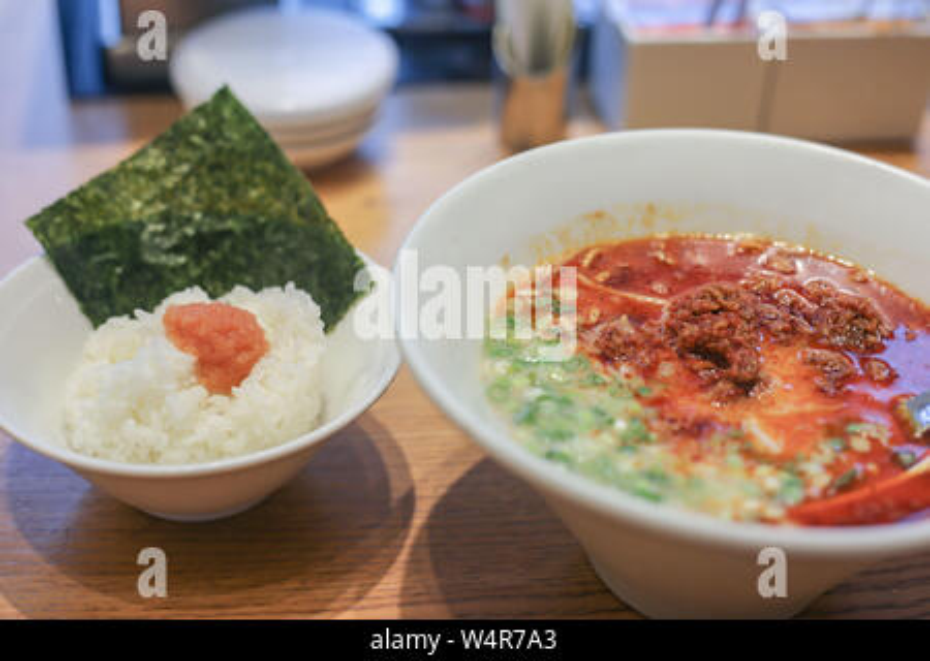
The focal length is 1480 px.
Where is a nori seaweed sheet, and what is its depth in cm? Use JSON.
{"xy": [197, 224], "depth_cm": 52.3}
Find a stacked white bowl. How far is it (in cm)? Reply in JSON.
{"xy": [292, 75], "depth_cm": 64.6}
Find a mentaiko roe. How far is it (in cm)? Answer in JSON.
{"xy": [218, 341], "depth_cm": 46.4}
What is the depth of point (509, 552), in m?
0.45
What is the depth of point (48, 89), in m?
0.74
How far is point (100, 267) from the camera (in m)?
0.50
